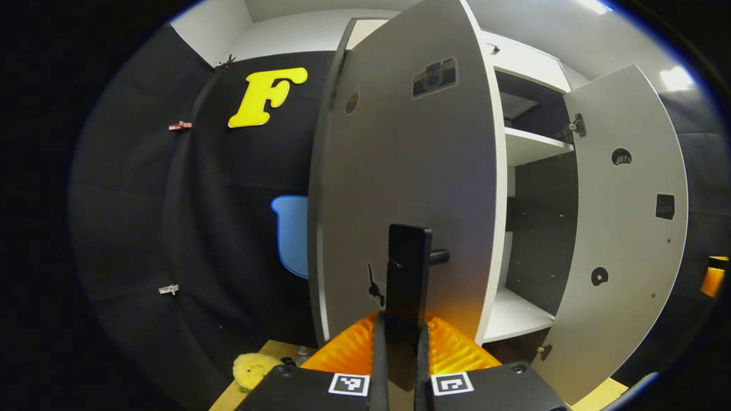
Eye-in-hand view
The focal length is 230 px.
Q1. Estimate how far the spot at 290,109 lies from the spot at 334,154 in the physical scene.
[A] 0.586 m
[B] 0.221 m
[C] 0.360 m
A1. [A] 0.586 m

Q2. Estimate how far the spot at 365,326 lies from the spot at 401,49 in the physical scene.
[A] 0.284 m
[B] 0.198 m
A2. [A] 0.284 m

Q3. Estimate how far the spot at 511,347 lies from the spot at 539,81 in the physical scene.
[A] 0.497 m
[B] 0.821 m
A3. [B] 0.821 m

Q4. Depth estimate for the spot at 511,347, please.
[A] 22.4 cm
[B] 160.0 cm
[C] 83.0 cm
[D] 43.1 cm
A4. [D] 43.1 cm

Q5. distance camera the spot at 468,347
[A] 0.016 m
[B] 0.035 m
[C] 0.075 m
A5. [C] 0.075 m

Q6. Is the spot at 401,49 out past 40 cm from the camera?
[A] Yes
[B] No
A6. [B] No

